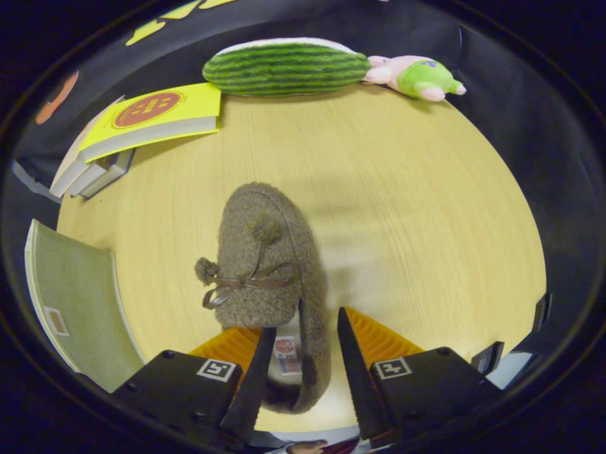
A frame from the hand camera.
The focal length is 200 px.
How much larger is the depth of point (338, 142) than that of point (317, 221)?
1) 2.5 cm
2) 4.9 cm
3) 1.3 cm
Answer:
2)
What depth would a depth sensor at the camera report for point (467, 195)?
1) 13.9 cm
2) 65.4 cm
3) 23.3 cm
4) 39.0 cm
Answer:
3)
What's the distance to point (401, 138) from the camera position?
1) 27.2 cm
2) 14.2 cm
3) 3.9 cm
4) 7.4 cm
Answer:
1)
